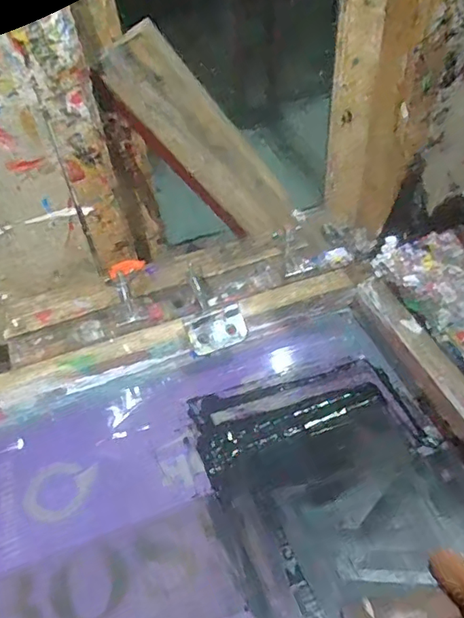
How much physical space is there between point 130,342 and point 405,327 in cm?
29.2

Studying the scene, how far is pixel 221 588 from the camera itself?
0.416 metres

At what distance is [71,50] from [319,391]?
1.383 ft

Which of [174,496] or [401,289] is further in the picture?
[401,289]

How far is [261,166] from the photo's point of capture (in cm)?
66.3

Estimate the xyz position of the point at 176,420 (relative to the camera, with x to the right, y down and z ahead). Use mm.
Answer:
(-56, 113, 526)

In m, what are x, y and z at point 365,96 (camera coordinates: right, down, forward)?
(0.192, -0.305, 0.746)

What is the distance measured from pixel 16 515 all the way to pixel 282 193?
19.37 inches

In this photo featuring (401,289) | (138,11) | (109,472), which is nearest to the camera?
(109,472)

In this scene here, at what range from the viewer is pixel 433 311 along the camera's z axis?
2.009 feet

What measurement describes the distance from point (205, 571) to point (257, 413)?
0.159 m

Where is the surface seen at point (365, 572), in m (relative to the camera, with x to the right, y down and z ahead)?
(0.108, 0.213, 0.416)

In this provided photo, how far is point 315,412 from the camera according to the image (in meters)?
0.527

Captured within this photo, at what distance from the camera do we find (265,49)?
1807mm

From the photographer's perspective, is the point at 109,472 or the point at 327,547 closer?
the point at 327,547

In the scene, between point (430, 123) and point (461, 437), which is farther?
point (430, 123)

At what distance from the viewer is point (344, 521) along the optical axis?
1.477ft

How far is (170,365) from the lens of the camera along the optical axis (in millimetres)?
567

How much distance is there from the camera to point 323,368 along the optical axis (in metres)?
0.560

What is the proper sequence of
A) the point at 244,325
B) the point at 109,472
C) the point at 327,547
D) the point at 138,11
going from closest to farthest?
the point at 327,547, the point at 109,472, the point at 244,325, the point at 138,11

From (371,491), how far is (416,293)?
0.267 metres

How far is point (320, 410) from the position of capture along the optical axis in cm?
52.8

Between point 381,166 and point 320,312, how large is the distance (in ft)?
1.028
